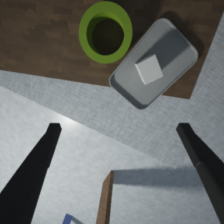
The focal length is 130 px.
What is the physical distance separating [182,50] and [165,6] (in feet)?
0.32

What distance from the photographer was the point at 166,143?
396mm

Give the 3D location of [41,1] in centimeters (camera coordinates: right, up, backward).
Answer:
(-15.8, 24.7, -28.7)

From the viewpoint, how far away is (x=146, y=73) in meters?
0.27

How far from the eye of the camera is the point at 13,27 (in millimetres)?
312

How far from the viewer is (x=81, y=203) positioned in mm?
1768

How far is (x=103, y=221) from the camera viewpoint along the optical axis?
3.406ft

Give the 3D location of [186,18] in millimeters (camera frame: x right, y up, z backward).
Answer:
(156, 196, -278)

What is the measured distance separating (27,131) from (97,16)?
4.930 ft

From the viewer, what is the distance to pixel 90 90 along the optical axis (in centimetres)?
35.5

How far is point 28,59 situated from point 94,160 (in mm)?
1324

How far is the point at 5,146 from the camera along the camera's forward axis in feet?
4.96

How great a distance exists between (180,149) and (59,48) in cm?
43.9

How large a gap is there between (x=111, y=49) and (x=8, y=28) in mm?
256

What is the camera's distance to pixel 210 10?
0.887ft

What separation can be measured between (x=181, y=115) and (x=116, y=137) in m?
0.19

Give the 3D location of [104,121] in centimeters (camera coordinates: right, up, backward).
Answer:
(-2.4, -2.7, -38.7)

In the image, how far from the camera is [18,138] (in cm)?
144.7
